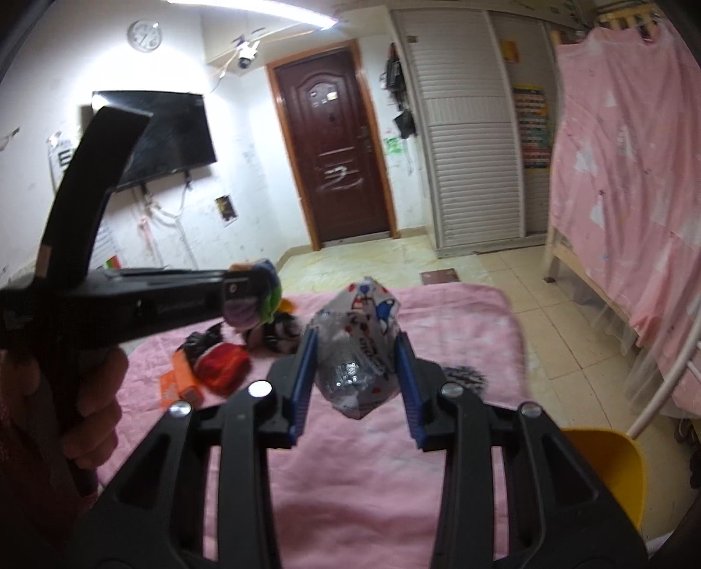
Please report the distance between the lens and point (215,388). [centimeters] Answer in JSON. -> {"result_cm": 26.1}
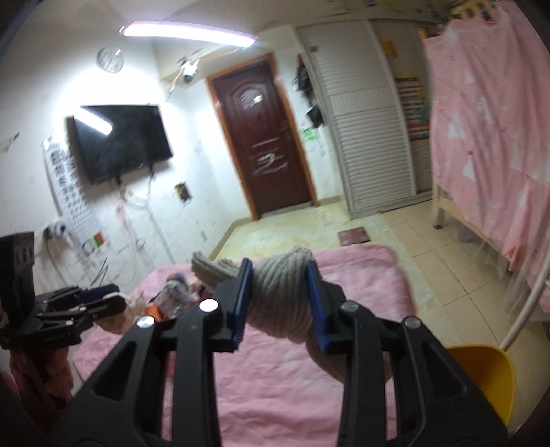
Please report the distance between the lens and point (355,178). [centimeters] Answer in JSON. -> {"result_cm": 193.0}
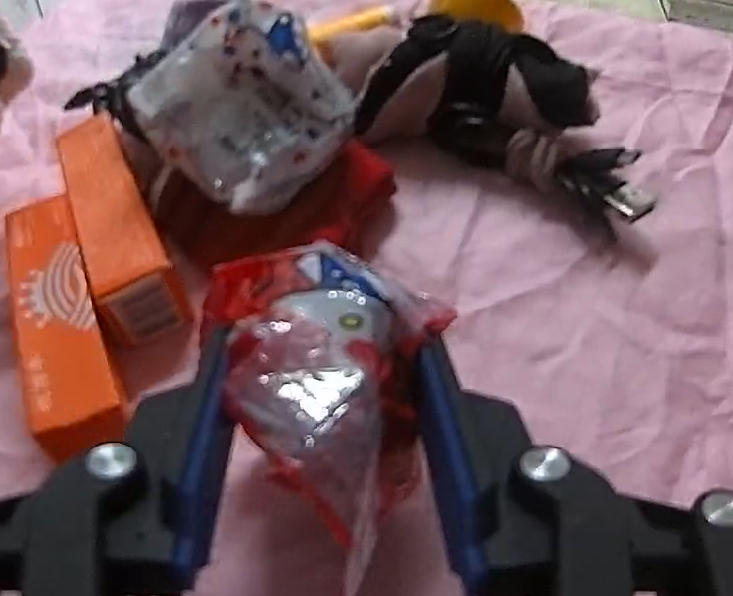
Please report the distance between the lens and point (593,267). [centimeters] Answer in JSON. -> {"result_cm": 17.5}
